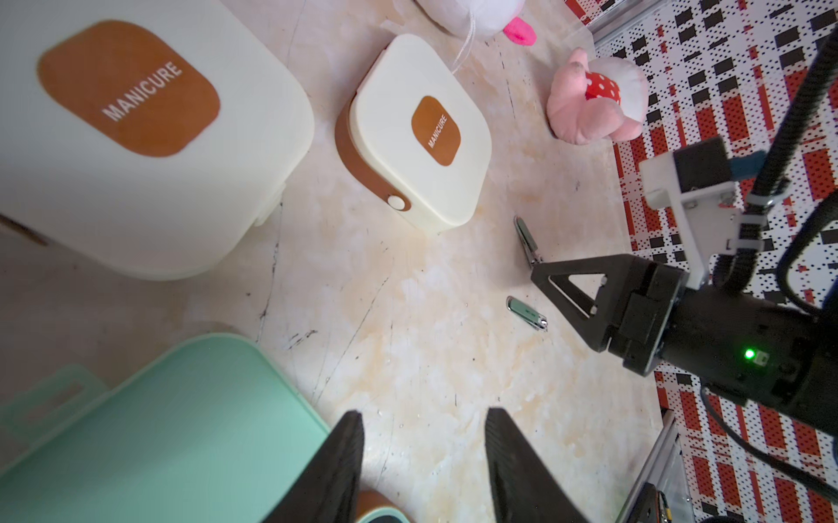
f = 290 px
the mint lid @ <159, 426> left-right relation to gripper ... Left.
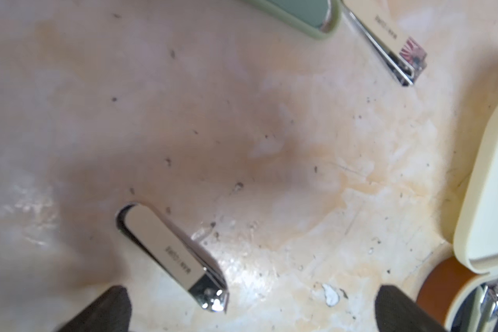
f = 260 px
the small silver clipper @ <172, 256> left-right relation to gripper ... Left.
